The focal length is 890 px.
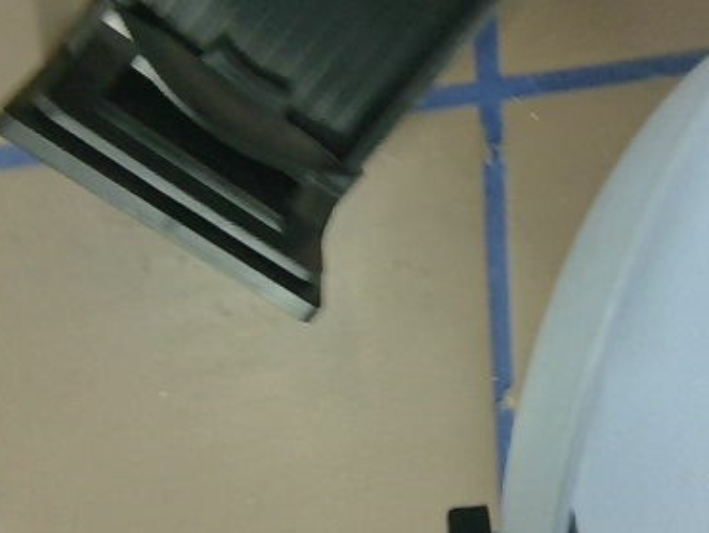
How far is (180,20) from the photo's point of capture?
322 millimetres

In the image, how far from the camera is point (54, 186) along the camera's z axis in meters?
0.354

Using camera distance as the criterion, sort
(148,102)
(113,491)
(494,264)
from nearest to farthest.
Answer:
1. (148,102)
2. (494,264)
3. (113,491)

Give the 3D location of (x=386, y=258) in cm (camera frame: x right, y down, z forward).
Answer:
(1.4, -0.3, 38.5)

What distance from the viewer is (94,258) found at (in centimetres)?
36.9

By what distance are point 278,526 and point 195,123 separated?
21.3 cm

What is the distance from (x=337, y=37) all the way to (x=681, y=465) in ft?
0.671

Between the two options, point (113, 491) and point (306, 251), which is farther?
point (113, 491)

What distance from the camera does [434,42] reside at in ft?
1.104

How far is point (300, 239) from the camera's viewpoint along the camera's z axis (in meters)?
0.320

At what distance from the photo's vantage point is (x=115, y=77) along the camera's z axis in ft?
1.008

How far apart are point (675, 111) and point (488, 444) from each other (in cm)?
31.3

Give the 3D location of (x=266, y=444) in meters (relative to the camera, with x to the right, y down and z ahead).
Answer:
(-0.040, 0.082, 0.417)

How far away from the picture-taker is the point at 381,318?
1.301 ft

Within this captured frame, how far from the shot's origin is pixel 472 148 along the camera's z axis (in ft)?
1.207

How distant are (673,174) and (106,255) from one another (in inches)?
11.03

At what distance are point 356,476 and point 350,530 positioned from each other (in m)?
0.032

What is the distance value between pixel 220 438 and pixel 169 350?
5.1 centimetres

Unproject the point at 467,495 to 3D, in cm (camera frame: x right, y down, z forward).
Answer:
(5.7, 11.6, 44.5)

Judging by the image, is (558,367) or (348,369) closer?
(558,367)

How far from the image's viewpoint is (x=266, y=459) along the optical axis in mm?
420

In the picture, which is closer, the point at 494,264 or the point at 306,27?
the point at 306,27

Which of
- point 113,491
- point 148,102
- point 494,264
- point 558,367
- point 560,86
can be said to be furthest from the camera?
point 113,491
